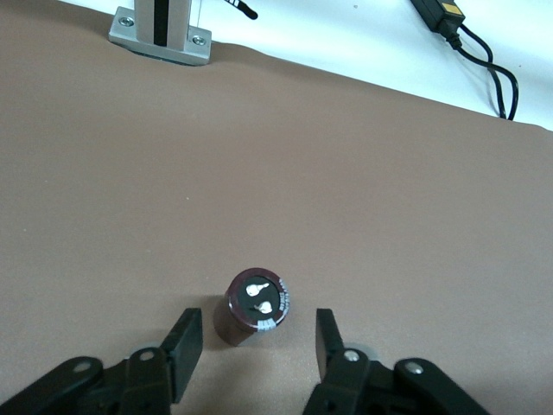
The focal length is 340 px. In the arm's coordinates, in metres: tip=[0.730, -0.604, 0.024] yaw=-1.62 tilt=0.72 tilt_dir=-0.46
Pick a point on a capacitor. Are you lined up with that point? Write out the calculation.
Capacitor: at (256, 305)
Spot straight below the gripper: (258, 337)
Error right in the picture ≈ -0.007 m
Error up in the picture ≈ 0.011 m
Picture right, in the arm's axes = (cos(yaw), sin(yaw)) = (cos(-1.62), sin(-1.62)) = (-0.049, -0.999)
Picture up, in the arm's axes = (-sin(yaw), cos(yaw)) = (0.999, -0.049)
Move = error right × picture right + error up × picture up = -0.007 × (-0.049, -0.999) + 0.011 × (0.999, -0.049) = (0.011, 0.006) m
Target = tip + move = (0.730, -0.604) + (0.011, 0.006) = (0.741, -0.598) m
Distance to move = √(0.011² + 0.006²) = 0.013 m
Lined up (within 0.02 m)? 0.013 < 0.02, so yes
